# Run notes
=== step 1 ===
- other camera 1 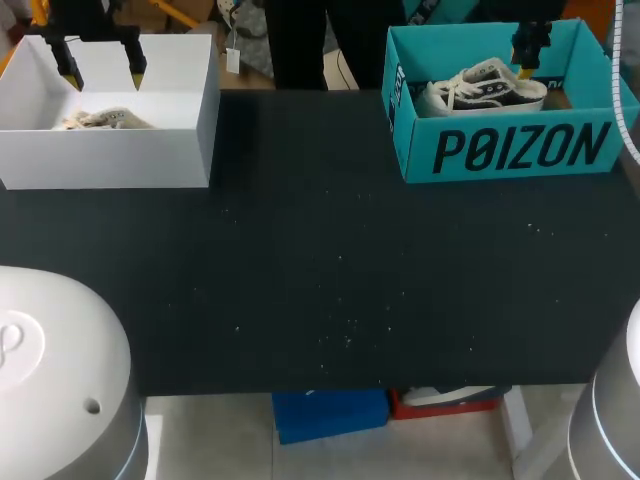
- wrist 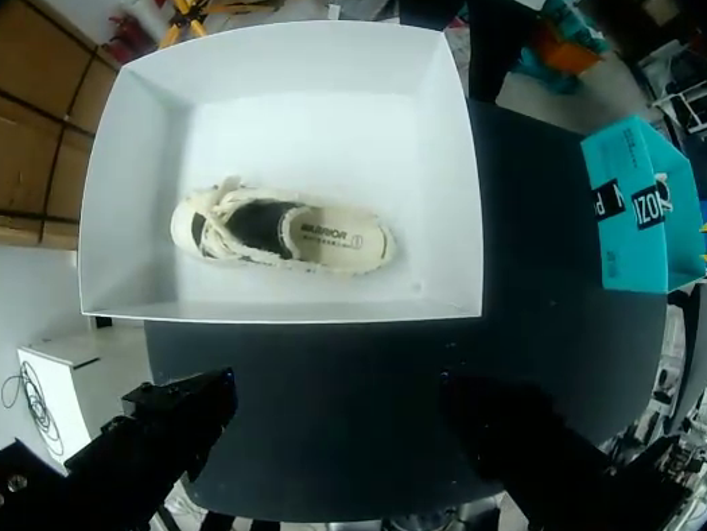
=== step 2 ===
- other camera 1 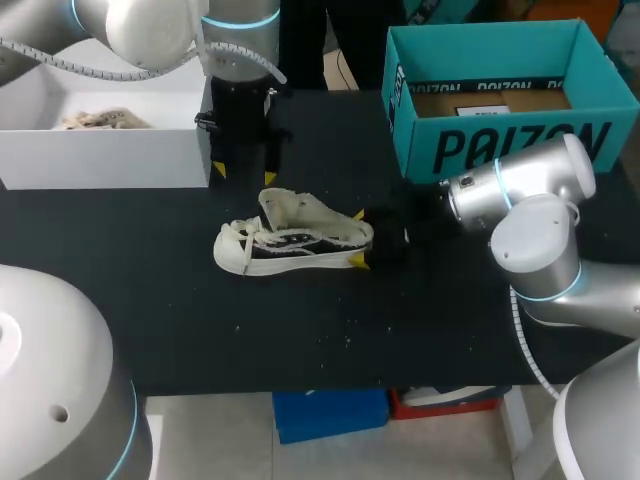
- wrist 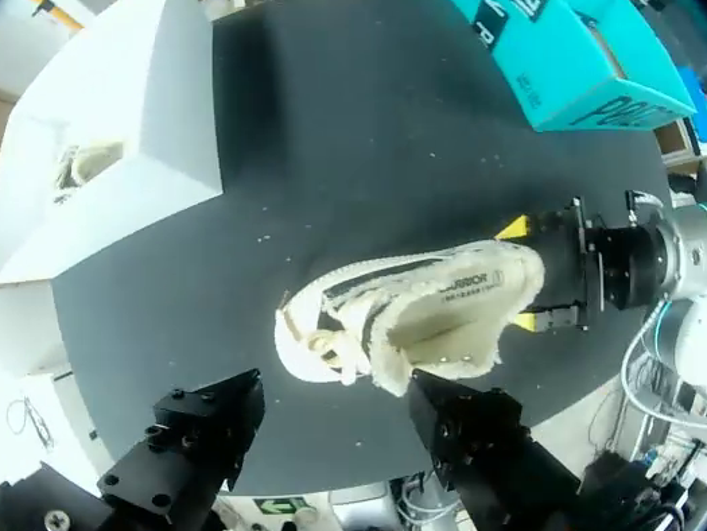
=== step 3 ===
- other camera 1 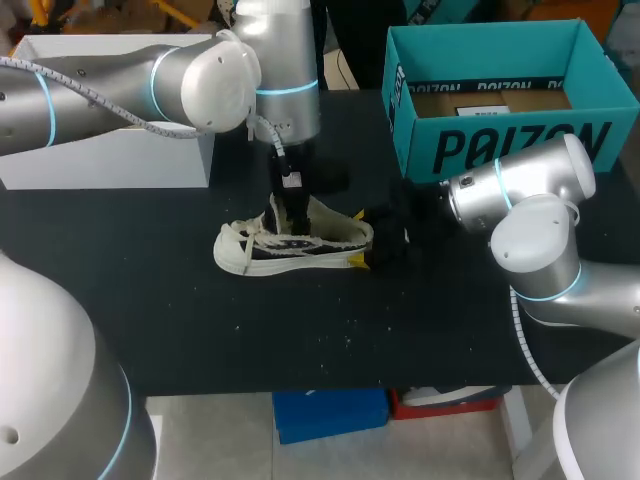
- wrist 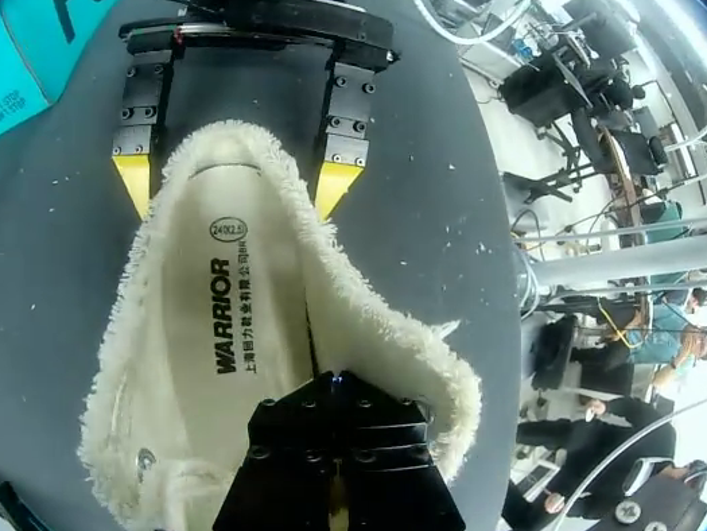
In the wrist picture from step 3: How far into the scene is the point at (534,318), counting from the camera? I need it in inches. 36.1 inches.
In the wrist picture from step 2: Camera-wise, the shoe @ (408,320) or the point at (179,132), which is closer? The point at (179,132).
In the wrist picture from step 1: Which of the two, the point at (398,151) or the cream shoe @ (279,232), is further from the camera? The point at (398,151).
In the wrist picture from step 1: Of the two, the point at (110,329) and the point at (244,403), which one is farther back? The point at (110,329).
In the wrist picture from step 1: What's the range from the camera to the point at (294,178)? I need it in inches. 13.4 inches.
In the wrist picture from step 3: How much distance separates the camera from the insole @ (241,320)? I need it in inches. 4.7 inches.
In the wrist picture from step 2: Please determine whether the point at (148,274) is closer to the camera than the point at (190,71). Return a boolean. False
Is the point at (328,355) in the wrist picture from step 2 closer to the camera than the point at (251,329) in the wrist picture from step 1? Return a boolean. True
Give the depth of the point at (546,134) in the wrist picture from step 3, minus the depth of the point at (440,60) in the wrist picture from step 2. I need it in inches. 59.7 inches.
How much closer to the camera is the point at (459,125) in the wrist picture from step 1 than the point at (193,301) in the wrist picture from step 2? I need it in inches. 1.8 inches.
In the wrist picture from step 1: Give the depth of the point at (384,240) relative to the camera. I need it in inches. 12.5 inches.
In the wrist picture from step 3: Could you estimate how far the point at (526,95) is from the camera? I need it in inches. 57.5 inches.
